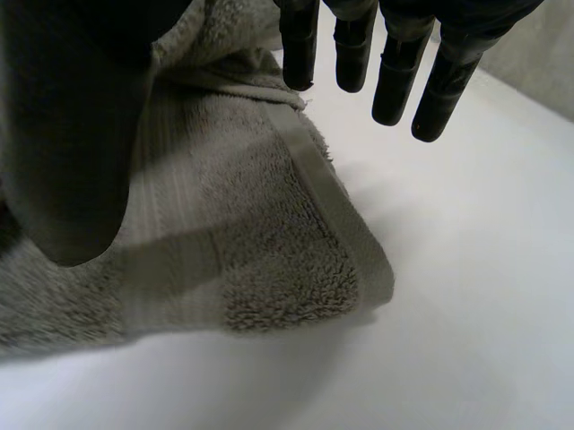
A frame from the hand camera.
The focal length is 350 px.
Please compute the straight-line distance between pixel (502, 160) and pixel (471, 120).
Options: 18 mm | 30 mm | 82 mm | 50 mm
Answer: 82 mm
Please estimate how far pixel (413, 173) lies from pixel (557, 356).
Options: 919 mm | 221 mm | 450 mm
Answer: 221 mm
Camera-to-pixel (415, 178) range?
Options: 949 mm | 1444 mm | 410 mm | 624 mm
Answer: 410 mm
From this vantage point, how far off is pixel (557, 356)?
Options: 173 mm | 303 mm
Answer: 303 mm
